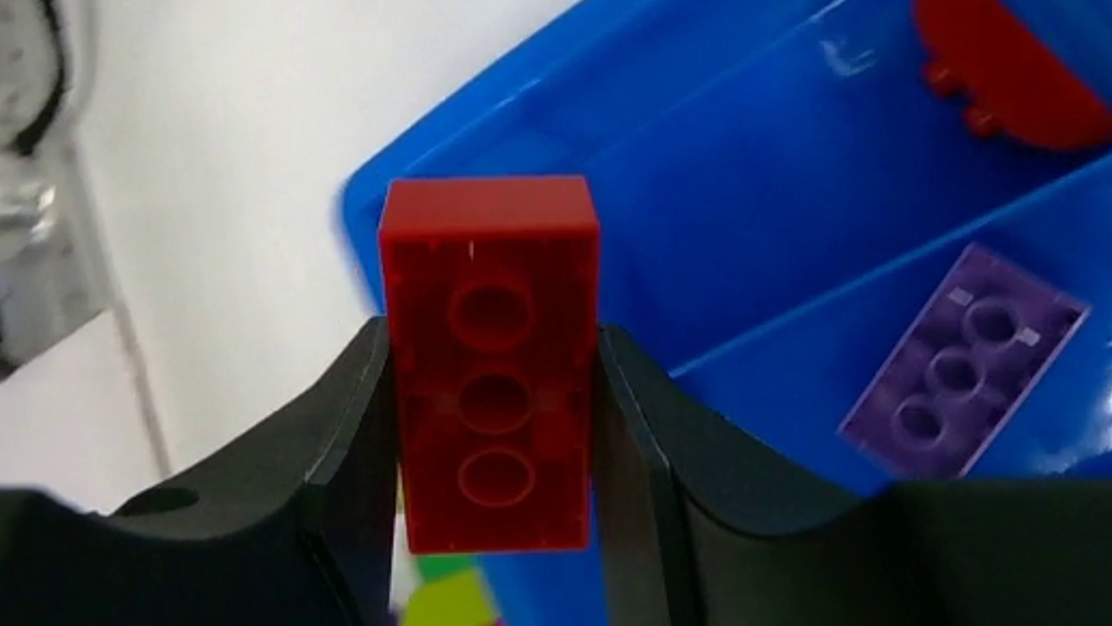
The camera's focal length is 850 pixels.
Question: Pushing it away from the image centre, which direction does the blue plastic tray located at [790, 192] go: left or right?
a) right
b) left
Answer: a)

Question: Which direction word would guide someone correctly about where the purple brick located at [981, 343] is relative to the red lego located at [489, 259], left or right?
a) left
b) right
Answer: b)

Question: If someone blew on the blue plastic tray located at [790, 192] from the side facing away from the middle of the photo, which way would it drift in the image, right or left?
a) left
b) right
Answer: a)

Question: After releasing the red lego located at [489, 259], which way in the camera image should the wrist move to get to the purple brick located at [981, 343], right or left?
a) left
b) right
Answer: b)

